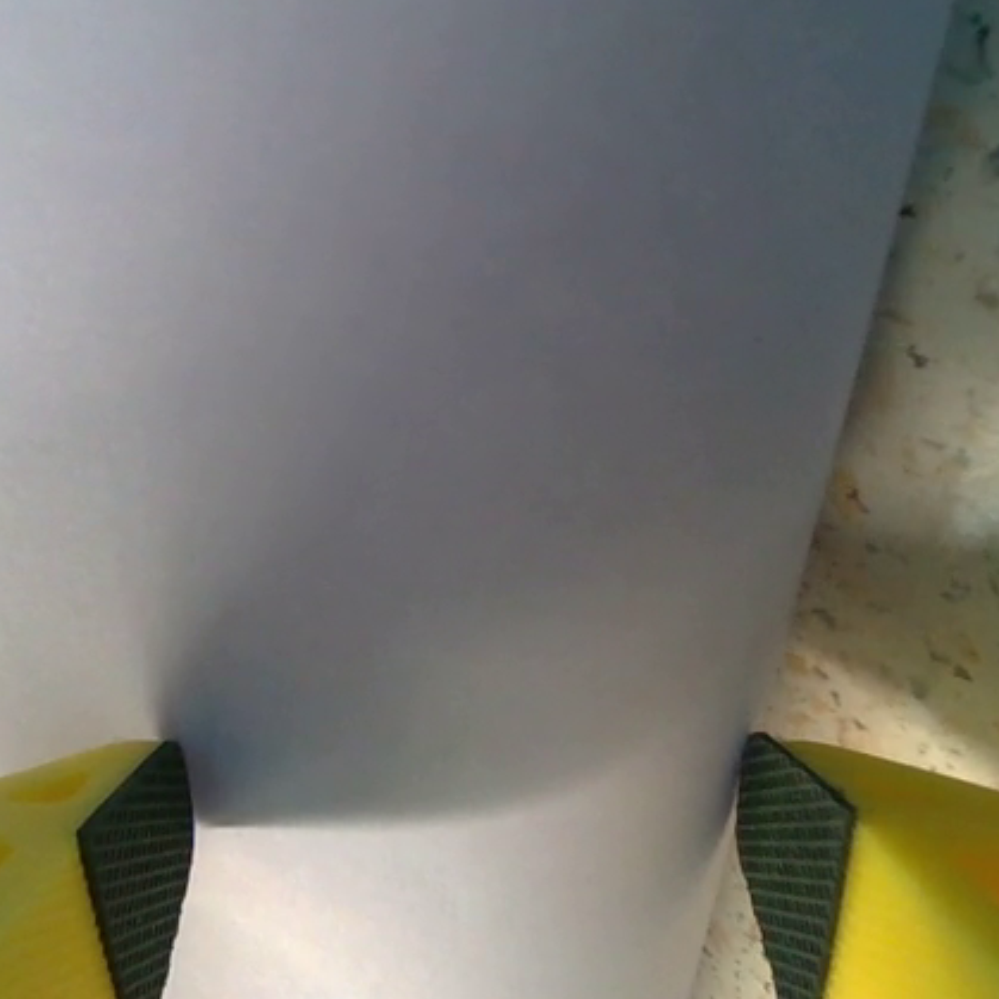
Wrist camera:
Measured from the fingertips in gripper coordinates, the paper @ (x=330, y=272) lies 11 mm to the left, 51 mm up and 6 mm forward.
